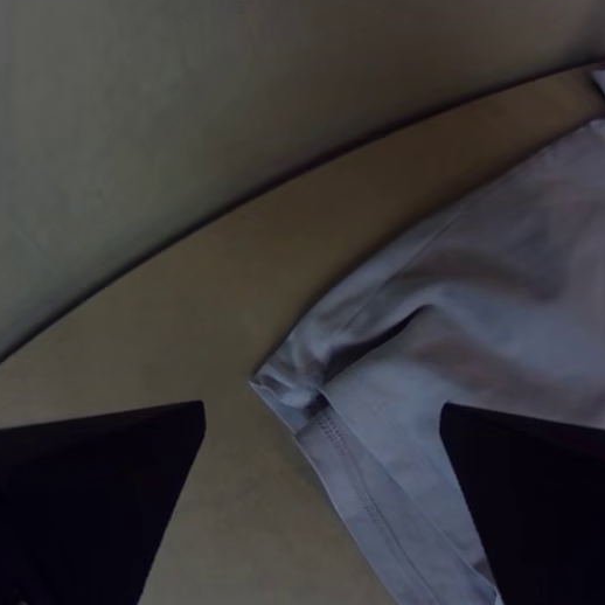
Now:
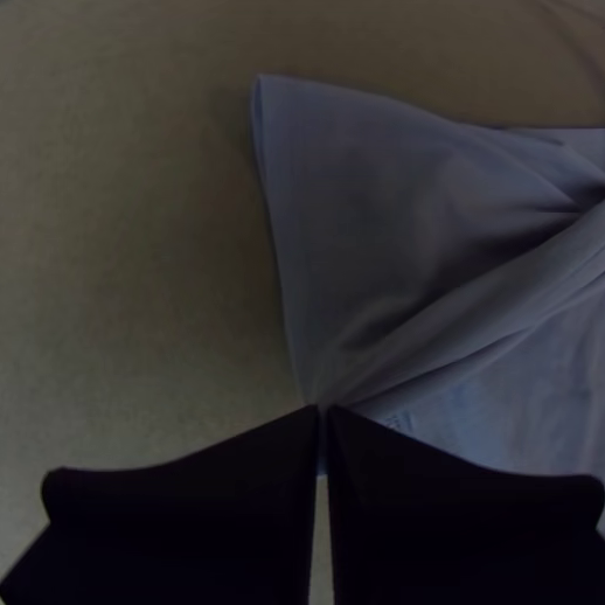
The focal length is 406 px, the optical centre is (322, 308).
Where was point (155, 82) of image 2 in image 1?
[295, 531]
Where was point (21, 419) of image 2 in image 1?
out of view
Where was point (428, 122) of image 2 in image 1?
hidden
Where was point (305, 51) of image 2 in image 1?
hidden
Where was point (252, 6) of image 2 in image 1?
[367, 337]
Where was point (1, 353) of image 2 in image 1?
out of view
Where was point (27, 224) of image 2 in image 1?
out of view
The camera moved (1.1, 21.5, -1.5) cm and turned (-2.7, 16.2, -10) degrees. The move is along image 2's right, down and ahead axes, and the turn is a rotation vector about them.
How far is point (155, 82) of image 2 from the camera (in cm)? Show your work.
Same point in image 1: (295, 531)
Lens distortion: too large to triangulate
Estimated depth ~ 18.0 cm
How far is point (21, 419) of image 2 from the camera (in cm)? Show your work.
Same point in image 1: out of view, so can't triangulate
Estimated depth ~ 12.3 cm
